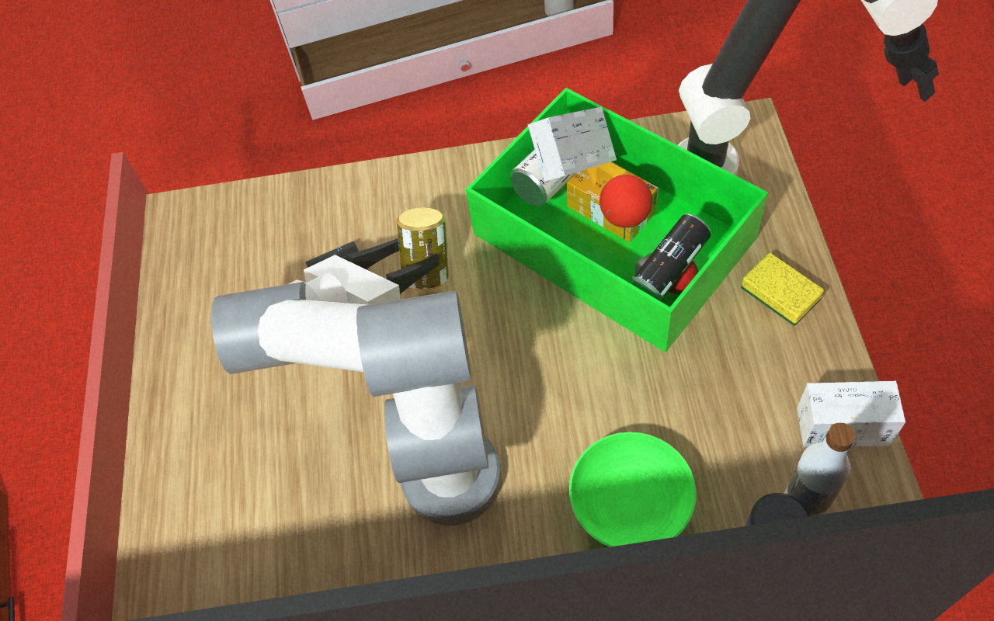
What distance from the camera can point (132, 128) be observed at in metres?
2.686

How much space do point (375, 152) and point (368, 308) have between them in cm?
150.7

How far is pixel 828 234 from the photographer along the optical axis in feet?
7.577

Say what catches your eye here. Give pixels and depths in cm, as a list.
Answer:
- bottle (822, 470): 117.9 cm
- box (853, 408): 130.4 cm

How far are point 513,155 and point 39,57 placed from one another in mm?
1970

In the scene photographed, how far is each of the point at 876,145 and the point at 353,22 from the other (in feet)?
4.589

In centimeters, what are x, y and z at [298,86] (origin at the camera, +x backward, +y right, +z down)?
(-271.6, -55.8, -63.0)

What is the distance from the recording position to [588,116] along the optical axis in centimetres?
150.1

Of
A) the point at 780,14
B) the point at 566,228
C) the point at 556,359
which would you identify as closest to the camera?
the point at 780,14

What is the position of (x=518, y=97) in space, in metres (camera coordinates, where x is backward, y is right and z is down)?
(-2.624, 0.058, -0.579)

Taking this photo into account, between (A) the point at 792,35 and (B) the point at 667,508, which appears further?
(A) the point at 792,35

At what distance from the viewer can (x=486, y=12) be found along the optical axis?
9.169ft

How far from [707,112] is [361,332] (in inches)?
26.32

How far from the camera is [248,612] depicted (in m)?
0.951

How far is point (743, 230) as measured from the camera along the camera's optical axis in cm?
145.7

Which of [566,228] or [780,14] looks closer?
[780,14]

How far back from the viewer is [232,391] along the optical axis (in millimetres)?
1493

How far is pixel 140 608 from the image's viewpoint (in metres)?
1.328
